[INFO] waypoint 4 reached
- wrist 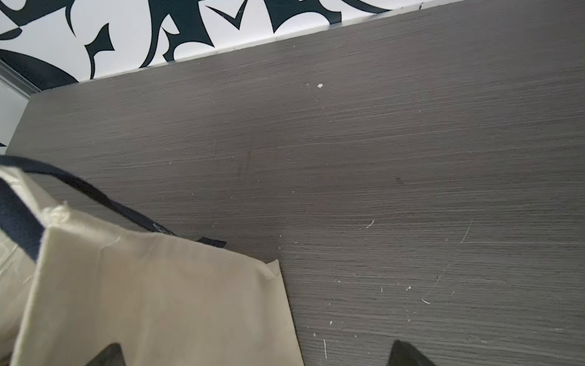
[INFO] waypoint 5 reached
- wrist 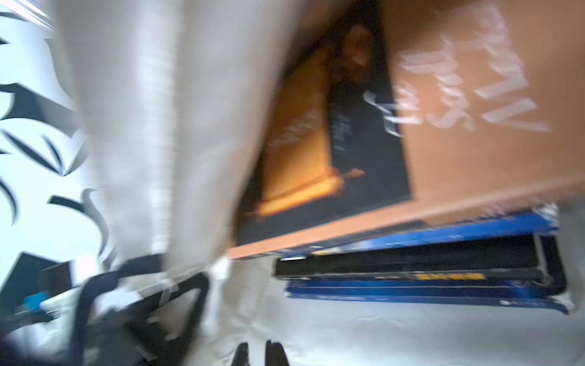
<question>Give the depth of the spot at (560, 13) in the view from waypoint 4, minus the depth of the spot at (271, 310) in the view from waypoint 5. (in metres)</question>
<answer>0.096 m</answer>
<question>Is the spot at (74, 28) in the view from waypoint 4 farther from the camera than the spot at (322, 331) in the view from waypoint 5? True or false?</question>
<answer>true</answer>
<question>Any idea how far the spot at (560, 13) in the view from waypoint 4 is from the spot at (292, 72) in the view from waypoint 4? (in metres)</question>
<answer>0.335 m</answer>
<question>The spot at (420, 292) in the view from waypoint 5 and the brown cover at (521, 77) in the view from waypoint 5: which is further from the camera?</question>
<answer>the spot at (420, 292) in the view from waypoint 5</answer>
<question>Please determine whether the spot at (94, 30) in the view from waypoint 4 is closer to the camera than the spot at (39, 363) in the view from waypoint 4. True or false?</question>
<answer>false</answer>
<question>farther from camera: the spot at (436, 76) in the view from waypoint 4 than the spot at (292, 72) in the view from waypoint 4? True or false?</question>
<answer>false</answer>
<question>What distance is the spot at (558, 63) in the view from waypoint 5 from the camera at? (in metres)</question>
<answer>0.102 m</answer>
